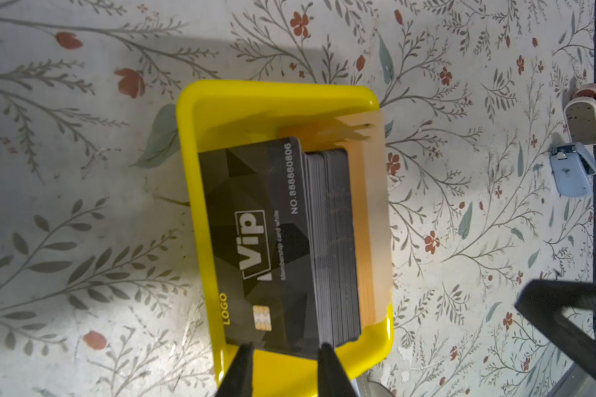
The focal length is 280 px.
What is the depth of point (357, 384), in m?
0.190
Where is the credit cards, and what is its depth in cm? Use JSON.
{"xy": [333, 246], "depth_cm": 12.3}
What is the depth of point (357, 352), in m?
0.145
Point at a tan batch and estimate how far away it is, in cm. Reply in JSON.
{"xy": [371, 220], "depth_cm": 13.2}
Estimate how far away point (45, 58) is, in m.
0.107
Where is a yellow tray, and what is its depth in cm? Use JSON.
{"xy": [273, 100], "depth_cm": 11.2}
